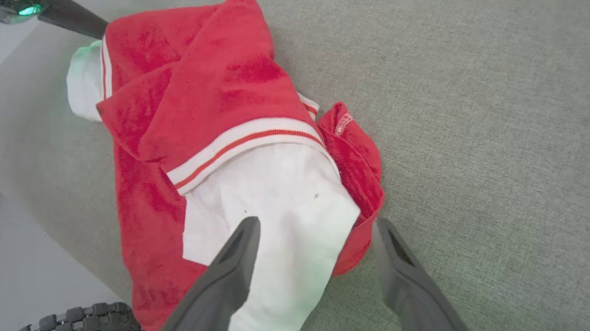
Query: Which one is more distant from the lens: the surface at <486, 56> or the surface at <53, 81>?
Result: the surface at <53, 81>
Query: Let me know the depth of the surface at <477, 104>.
Result: 0.180 m
Query: is the surface at <449, 131> behind the surface at <380, 3> depth-wise
Return a boolean.
Result: false
Query: please estimate depth for the surface at <117, 21>
Result: 0.256 m
Query: Tell me how far into the scene the surface at <79, 214> sits, measured from the camera.
Result: 0.259 m
